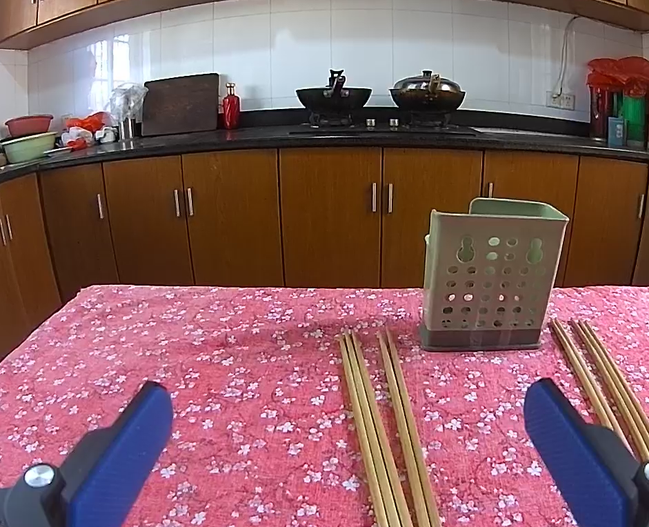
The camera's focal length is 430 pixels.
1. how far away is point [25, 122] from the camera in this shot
About 1.70 metres
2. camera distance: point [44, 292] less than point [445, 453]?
Nope
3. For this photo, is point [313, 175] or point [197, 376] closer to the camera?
Point [197, 376]
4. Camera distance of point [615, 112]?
About 1.62 metres
